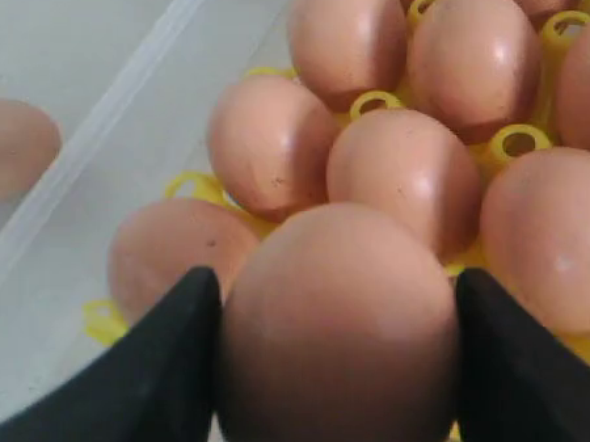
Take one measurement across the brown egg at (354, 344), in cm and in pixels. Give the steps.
True size ~ 3.6 cm
Edges: (222, 344), (456, 344)
Apparent size = 456 - 222 = 234 px
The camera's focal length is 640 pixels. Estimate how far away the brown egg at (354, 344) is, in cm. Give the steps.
Depth = focal length * true size / apparent size = 640 * 3.6 / 234 = 9.8 cm
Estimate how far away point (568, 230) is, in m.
0.144
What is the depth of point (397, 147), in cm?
16.5
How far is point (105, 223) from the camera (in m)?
0.235
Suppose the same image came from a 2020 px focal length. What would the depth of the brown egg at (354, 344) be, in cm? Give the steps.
Depth = focal length * true size / apparent size = 2020 * 3.6 / 234 = 31.1 cm
